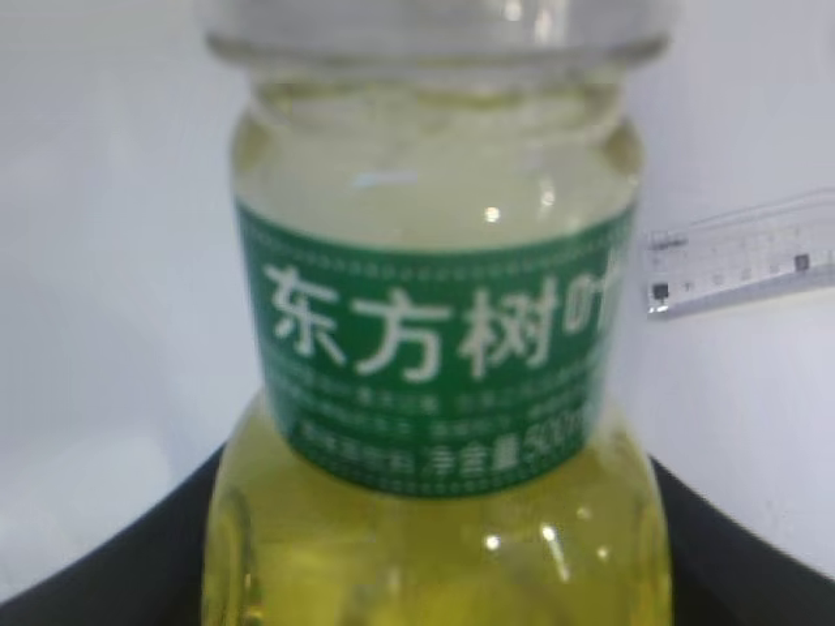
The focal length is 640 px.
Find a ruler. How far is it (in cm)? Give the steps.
Position in the image: (766, 251)
Endpoints: (733, 212), (750, 299)
Size in the image = sqrt((750 - 733)**2 + (299 - 212)**2) = 89 px
Real size ~ 3.2 cm
Depth = focal length * real size / size in the image = 640 * 3.2 / 89 = 23.0 cm
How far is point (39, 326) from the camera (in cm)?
20.7
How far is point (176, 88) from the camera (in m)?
0.209
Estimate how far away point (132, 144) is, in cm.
20.8
